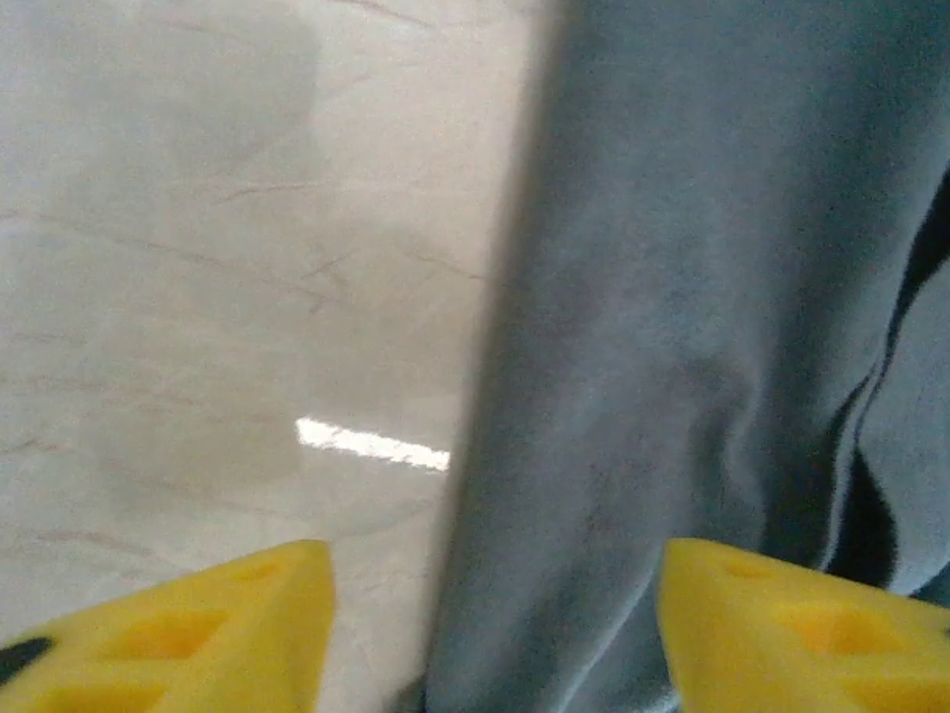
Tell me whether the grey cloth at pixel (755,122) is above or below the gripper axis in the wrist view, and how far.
Up 59mm.
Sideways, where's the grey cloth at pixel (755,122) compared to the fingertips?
Right 50mm.
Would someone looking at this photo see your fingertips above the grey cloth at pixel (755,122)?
No.
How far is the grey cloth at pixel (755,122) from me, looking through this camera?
~116mm.
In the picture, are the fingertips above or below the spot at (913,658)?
Above.
